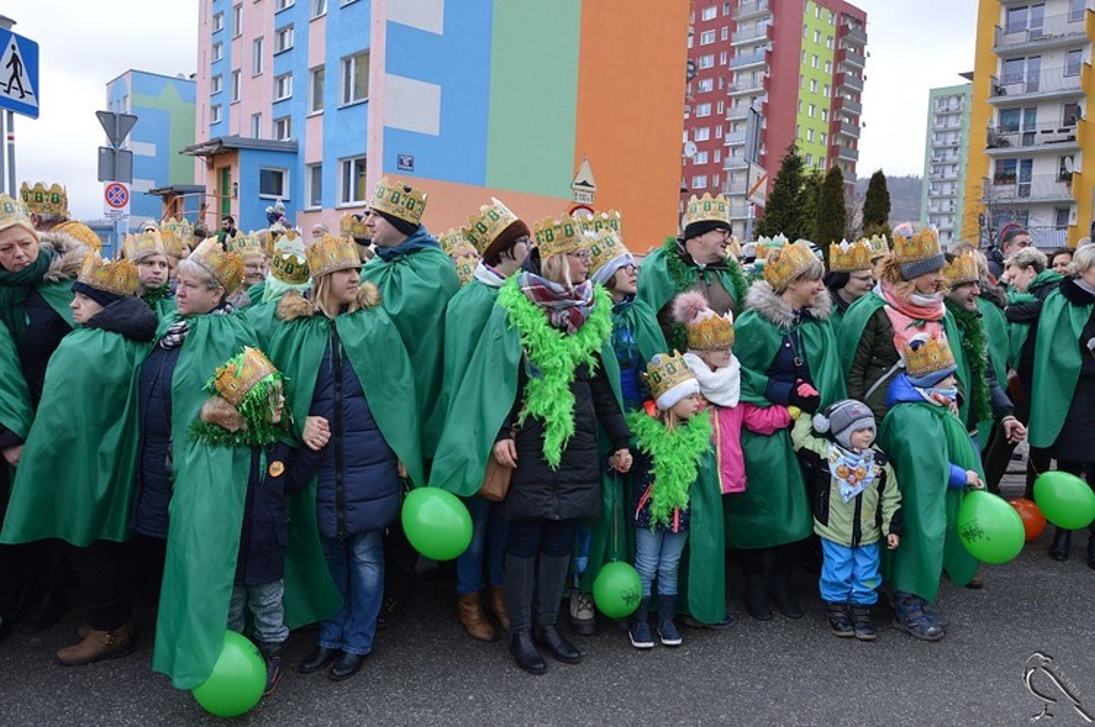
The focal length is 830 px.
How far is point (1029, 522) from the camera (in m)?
5.949
